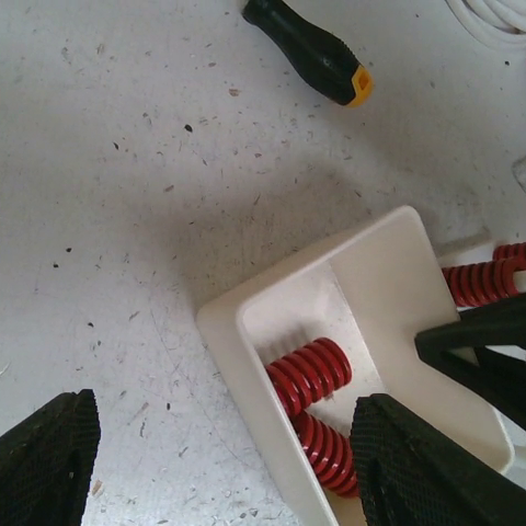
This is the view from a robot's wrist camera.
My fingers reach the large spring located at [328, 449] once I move 0.05 m to the right, 0.11 m down and 0.09 m forward.
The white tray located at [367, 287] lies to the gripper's right.
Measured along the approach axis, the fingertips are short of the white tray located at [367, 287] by 0.16 m.
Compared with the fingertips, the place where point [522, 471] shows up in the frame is lower.
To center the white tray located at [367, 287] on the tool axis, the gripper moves 0.08 m to the right and 0.05 m down.
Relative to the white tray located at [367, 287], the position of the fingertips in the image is lower.
